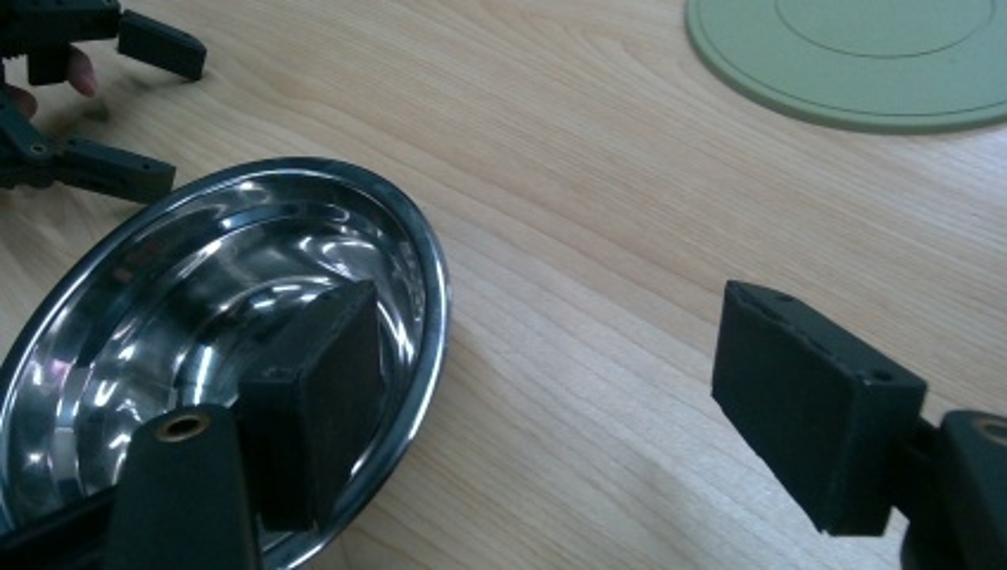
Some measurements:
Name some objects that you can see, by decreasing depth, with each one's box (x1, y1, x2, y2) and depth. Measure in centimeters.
1. green round mat: [686, 0, 1007, 133], 21.2 cm
2. shiny metal bowl: [0, 159, 449, 568], 17.8 cm

